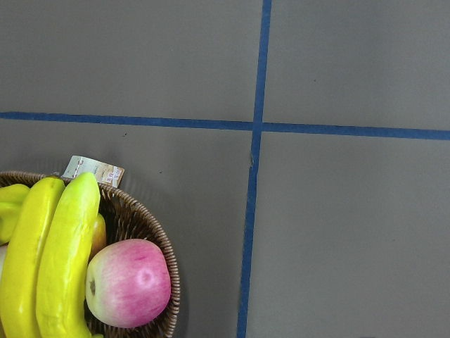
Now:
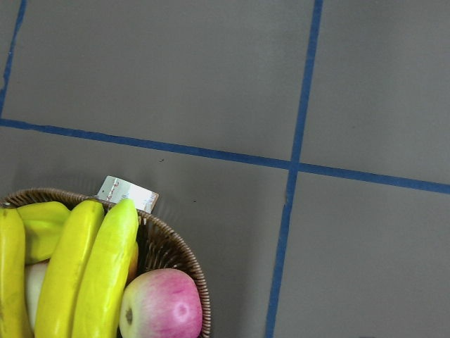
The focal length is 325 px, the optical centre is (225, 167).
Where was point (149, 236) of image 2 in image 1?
[116, 211]
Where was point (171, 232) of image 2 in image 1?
[134, 202]
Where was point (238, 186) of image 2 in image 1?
[202, 152]
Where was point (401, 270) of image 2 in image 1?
[373, 222]
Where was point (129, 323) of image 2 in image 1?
[93, 293]
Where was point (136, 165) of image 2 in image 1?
[99, 142]
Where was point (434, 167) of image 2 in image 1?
[399, 113]
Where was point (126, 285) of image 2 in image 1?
[91, 257]
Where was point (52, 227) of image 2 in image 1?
[14, 208]
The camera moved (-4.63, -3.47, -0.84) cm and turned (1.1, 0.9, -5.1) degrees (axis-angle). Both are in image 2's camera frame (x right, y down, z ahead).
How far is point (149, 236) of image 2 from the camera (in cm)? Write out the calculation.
In image 1: (116, 211)
Lens distortion: small
With the camera's turn undone = (116, 211) rotated by (-1.1, -0.9, 5.1) degrees = (106, 207)
Disparity in x = 106 - 149 = -43 px
Pixels from centre = 106 - 225 = -119 px
Depth = (focal length * move right - pixels from centre * move ahead) / disparity = (325 * (-4.63) - (-119) * (-0.84)) / (-43) = (-1504.75 - 99.96) / (-43) = -1604.71 / (-43) = 37.3 cm
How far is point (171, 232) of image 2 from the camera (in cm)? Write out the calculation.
In image 1: (134, 202)
Lens distortion: small
With the camera's turn undone = (134, 202) rotated by (-1.1, -0.9, 5.1) degrees = (125, 200)
Disparity in x = 125 - 171 = -46 px
Pixels from centre = 125 - 225 = -100 px
Depth = (focal length * move right - pixels from centre * move ahead) / disparity = (325 * (-4.63) - (-100) * (-0.84)) / (-46) = (-1504.75 - 84) / (-46) = -1588.75 / (-46) = 34.5 cm
